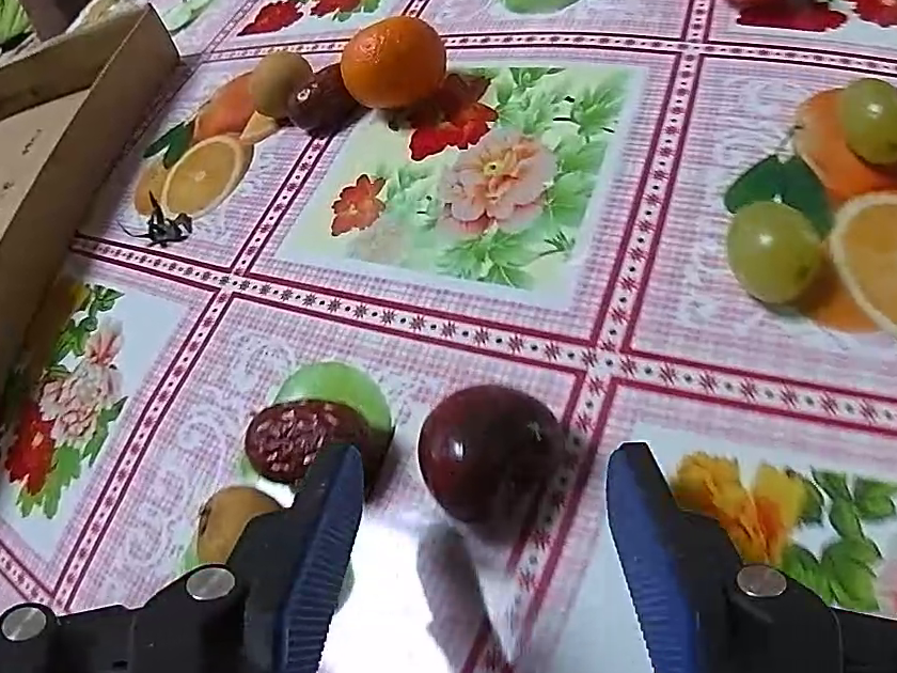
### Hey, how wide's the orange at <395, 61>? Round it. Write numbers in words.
four centimetres

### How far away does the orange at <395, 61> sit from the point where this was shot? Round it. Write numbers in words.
twenty centimetres

